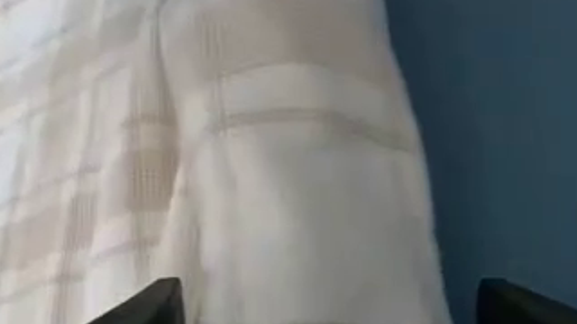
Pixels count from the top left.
Operator: What's the distance from my viewpoint to the surface at (565, 312) in centimeters? Just the number.
Robot: 8.7
Operator: What's the depth of the surface at (466, 182) in this frame in centimeters? Just the number.
Robot: 13.6
Operator: Need to know the nearer one: the surface at (516, 238) or the surface at (399, 22).
Robot: surface at (516, 238)
Operator: Hey, which is nearer the camera, the surface at (116, 292) or the surface at (543, 276)?
Robot: surface at (543, 276)
